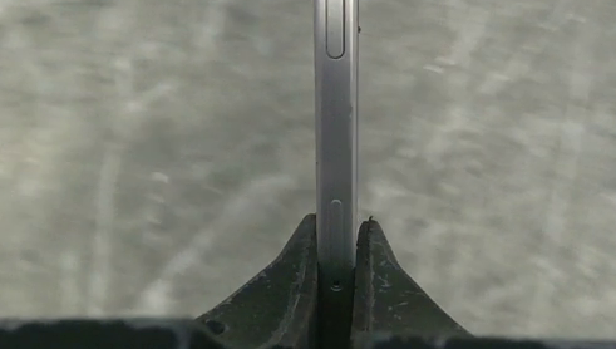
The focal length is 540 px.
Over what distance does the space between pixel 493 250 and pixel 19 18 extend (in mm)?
297

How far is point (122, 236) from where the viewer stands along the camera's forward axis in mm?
275

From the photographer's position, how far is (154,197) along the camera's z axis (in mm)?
279

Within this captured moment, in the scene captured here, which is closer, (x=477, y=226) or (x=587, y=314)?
(x=477, y=226)

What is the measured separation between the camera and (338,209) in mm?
112

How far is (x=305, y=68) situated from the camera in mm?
304

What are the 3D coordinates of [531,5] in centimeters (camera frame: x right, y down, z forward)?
(15.5, -11.7, 35.8)

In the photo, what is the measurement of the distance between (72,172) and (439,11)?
22.8 cm

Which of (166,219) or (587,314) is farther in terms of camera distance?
(587,314)

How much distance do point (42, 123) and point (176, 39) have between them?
74mm

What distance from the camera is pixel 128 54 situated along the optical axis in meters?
0.273

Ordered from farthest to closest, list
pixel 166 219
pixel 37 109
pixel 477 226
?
1. pixel 477 226
2. pixel 166 219
3. pixel 37 109

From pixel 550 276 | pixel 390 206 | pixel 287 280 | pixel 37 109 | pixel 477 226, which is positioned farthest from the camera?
pixel 550 276

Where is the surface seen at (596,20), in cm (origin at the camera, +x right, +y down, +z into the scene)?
(21.6, -11.5, 38.0)

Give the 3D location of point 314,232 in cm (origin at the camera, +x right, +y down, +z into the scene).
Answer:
(0.2, 1.3, 12.4)

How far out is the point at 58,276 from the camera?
0.266 m

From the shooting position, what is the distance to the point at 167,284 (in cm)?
28.3

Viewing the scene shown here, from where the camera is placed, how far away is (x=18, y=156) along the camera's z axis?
10.22 inches

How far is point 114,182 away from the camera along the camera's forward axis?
0.273 m

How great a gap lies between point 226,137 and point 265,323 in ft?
0.717

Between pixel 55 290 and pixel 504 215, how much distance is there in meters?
0.266

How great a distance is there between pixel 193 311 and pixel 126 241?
0.163 feet

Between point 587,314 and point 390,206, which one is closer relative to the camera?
point 390,206
